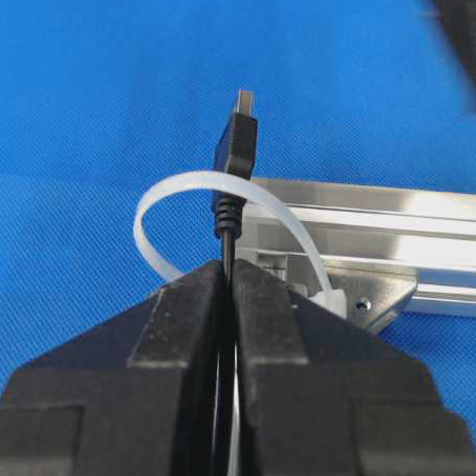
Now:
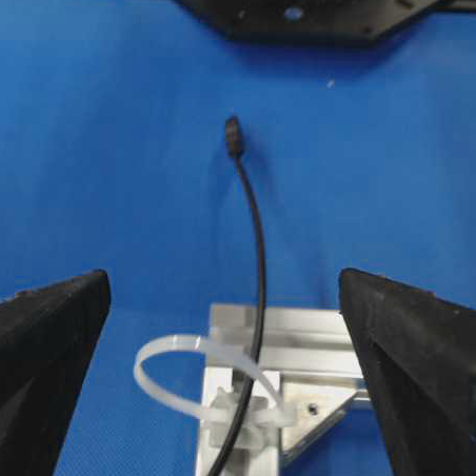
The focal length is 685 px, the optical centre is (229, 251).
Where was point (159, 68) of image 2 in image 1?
out of view
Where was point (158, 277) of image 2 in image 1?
hidden
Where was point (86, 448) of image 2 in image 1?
hidden
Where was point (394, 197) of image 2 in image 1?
[450, 109]
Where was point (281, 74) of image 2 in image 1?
out of view
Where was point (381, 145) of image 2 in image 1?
[433, 52]
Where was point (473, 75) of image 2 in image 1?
out of view
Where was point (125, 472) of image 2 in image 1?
hidden
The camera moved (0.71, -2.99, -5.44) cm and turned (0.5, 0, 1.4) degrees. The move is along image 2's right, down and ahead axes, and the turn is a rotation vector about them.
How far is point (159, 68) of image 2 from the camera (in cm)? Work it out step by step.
Same point in image 1: out of view, so can't triangulate
Depth: about 36.7 cm
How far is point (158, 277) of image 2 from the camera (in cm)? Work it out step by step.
Same point in image 1: hidden, so can't triangulate
Depth: about 29.6 cm
